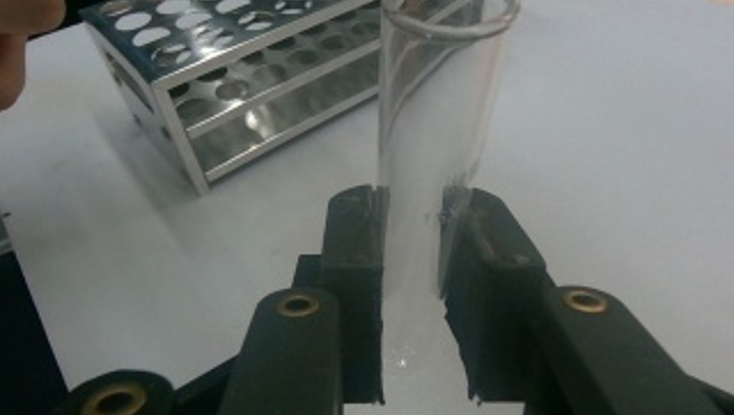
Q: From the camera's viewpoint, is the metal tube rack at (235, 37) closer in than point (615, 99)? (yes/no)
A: yes
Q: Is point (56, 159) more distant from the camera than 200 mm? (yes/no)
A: yes
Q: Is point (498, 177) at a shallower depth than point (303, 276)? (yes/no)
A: no
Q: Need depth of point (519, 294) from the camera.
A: approximately 77 mm
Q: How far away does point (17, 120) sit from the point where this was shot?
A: approximately 347 mm
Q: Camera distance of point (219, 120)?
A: approximately 260 mm
